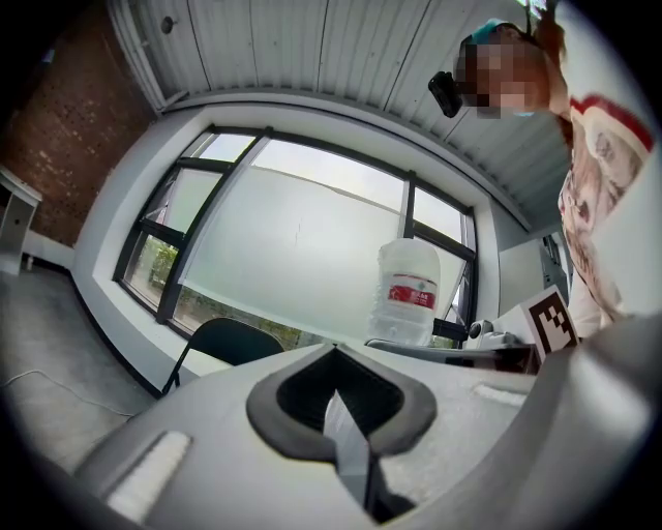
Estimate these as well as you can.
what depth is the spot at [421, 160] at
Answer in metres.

1.23 m

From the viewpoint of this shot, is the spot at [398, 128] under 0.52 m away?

No

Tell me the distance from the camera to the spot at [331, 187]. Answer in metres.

1.29 m

